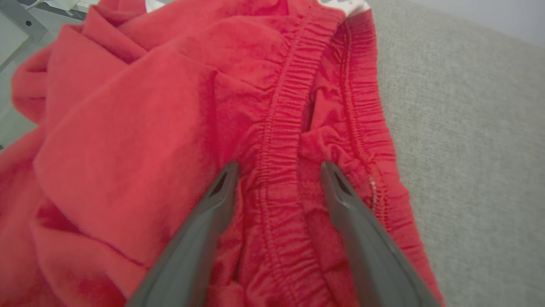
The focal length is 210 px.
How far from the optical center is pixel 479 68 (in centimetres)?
10.5

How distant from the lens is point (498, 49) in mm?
104

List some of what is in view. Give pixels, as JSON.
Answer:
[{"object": "crumpled red garment", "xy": [127, 128]}]

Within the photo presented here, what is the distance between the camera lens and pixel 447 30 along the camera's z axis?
11.1 centimetres

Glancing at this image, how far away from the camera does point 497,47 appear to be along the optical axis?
0.345ft

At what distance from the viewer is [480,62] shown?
105 mm

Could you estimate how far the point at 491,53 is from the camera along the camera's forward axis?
10.3 cm

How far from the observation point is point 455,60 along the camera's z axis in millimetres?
114
